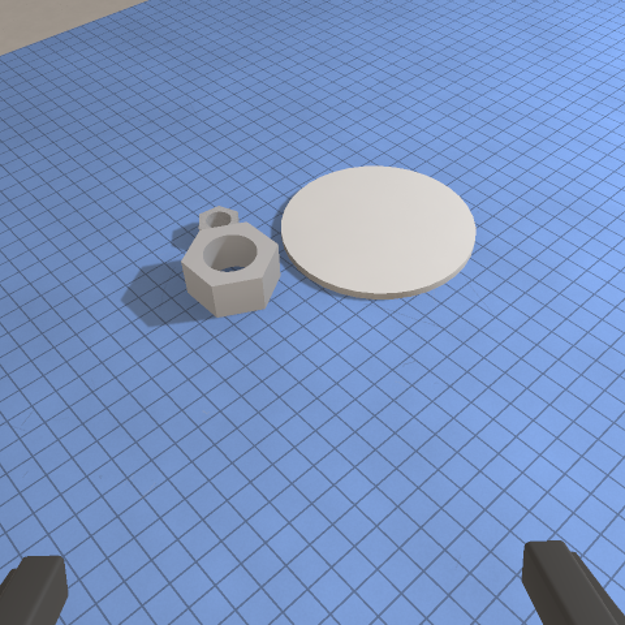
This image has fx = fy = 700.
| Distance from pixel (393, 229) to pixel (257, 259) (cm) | 7.7 centimetres |
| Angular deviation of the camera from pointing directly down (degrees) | 42 degrees |
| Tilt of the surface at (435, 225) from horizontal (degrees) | 0 degrees |
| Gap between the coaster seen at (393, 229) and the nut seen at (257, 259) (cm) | 0.9 centimetres |
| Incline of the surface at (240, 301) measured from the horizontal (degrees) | 90 degrees |
